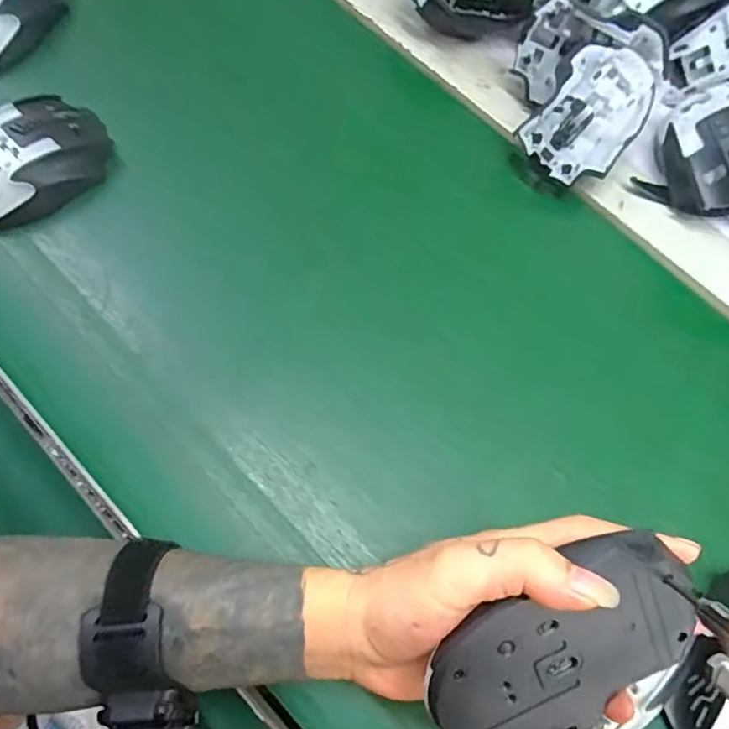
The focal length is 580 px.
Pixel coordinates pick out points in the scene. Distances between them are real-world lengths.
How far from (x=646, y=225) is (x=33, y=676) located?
48.2 centimetres

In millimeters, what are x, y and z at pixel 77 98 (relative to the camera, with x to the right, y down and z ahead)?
(-222, -202, 459)

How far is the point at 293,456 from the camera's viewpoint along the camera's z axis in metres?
0.365

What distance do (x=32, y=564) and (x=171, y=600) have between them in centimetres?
6.6

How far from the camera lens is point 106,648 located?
24.0 centimetres

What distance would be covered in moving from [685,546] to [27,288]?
1.359 feet

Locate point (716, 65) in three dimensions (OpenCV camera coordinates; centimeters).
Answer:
(26.6, -22.4, 48.1)

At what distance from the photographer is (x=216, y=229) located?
43.2 centimetres

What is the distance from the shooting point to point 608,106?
0.475 metres

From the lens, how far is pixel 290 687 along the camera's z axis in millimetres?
307

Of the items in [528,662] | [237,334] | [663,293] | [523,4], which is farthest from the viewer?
[523,4]

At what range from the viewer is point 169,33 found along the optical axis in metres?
0.513

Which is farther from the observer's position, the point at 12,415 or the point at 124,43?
the point at 124,43

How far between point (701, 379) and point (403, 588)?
11.55 inches

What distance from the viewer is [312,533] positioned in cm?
34.6

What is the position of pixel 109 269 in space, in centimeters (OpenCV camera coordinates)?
(-18.1, -6.6, 41.3)

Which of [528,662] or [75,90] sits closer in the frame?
[528,662]

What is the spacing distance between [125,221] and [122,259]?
31 mm

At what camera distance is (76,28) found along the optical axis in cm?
50.4

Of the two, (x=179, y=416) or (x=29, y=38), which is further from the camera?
(x=29, y=38)

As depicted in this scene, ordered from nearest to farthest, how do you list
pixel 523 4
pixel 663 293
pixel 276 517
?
pixel 276 517 < pixel 663 293 < pixel 523 4

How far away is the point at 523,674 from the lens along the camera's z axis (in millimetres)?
226

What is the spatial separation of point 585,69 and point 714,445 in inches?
11.32
